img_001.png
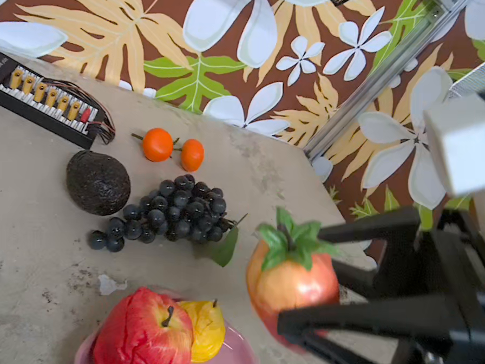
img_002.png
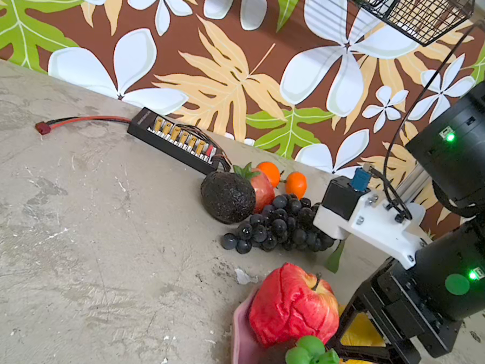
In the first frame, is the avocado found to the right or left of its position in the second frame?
left
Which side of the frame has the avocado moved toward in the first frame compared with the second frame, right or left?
left
